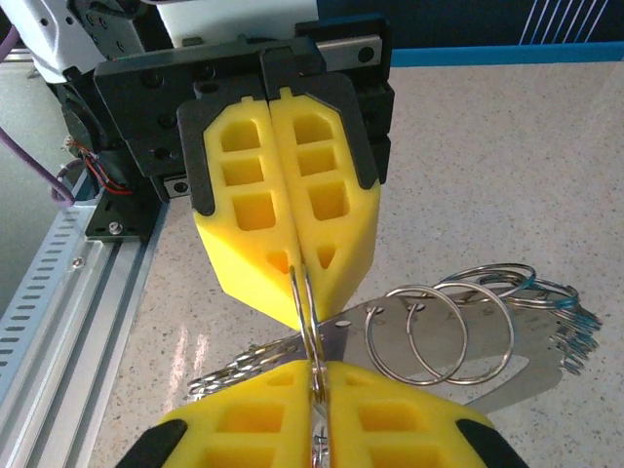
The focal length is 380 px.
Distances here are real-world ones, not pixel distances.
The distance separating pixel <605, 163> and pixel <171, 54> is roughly 20.6 inches.
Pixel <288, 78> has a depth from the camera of 4.5 inches.
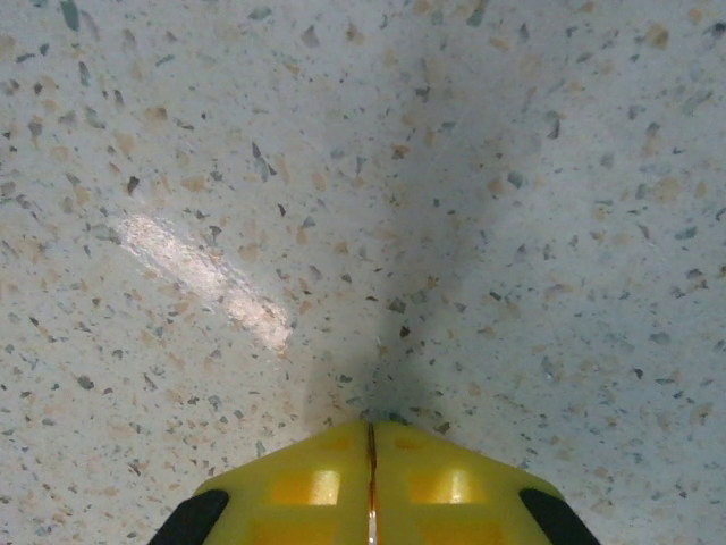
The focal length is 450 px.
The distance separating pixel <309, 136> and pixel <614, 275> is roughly 2.4 inches.
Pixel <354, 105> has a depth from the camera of 3.0 inches.
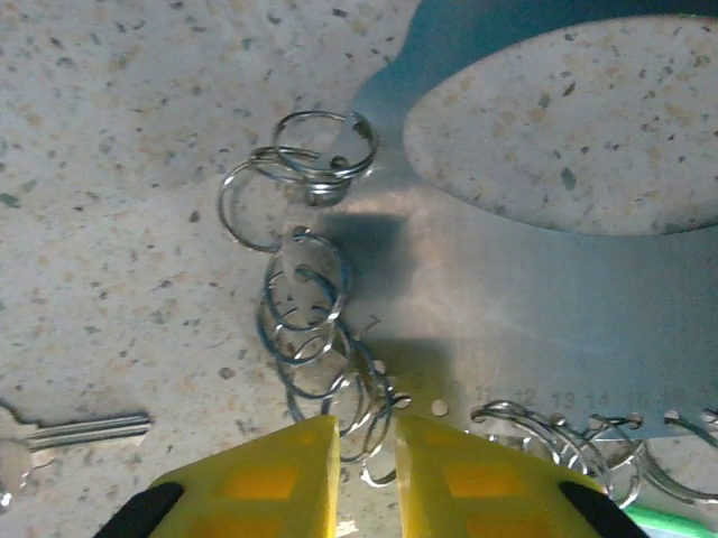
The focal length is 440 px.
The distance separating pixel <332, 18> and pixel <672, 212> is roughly 3.8 inches.
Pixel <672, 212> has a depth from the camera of 4.3 inches.
